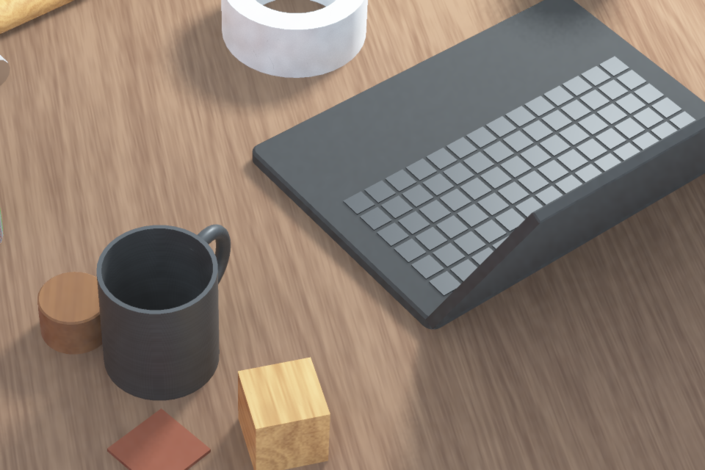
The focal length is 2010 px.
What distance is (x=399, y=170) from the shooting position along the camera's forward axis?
144.6 cm

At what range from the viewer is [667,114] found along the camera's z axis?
4.906 ft

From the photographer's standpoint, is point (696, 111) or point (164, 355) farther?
point (696, 111)

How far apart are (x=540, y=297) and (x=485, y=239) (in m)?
0.057

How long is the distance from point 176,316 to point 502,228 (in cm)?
27.2

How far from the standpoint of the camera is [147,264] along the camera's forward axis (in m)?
1.319

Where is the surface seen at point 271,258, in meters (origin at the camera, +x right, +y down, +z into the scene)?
(-0.056, 0.016, 1.398)

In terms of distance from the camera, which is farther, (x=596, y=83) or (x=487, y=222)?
(x=596, y=83)

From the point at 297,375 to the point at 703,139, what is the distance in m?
0.299

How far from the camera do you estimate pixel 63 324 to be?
1309mm

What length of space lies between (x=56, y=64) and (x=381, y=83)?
0.813 feet

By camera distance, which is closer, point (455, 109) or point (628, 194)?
point (628, 194)

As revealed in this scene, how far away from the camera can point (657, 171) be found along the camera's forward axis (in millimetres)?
1297

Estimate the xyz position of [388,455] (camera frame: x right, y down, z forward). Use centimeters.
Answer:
(2.3, 14.1, 128.4)

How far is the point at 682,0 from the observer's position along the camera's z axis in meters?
1.608

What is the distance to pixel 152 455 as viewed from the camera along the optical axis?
1273 millimetres

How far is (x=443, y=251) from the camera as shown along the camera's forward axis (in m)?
1.391
